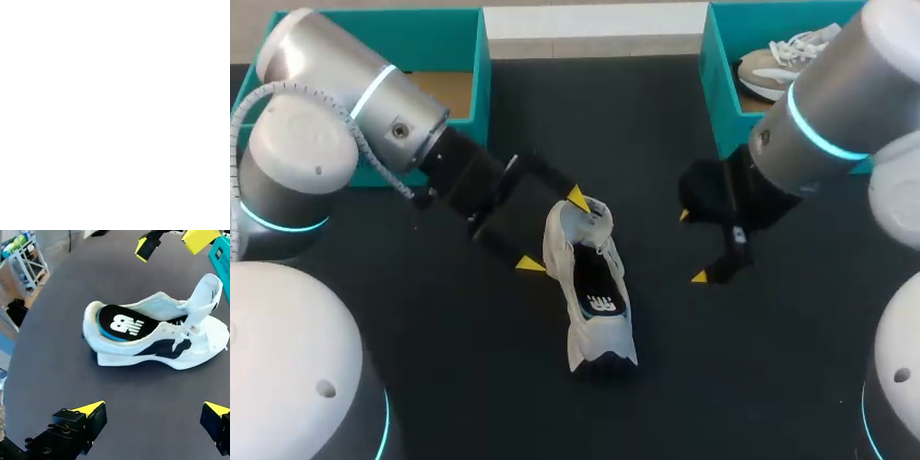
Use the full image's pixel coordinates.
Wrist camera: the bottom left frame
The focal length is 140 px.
Operator: I'm trying to tell which is farther from the camera, the shoe @ (164, 339) or the point at (131, 311).
[A] the shoe @ (164, 339)
[B] the point at (131, 311)
Robot: B
Operator: The point at (48, 296) is how far from the camera?
[A] 38.4 centimeters
[B] 13.8 centimeters
[C] 23.0 centimeters
[D] 63.9 centimeters
Robot: A
Operator: Work out how far the point at (42, 324) is from the shoe @ (164, 339).
[A] 57.2 centimeters
[B] 32.6 centimeters
Robot: B
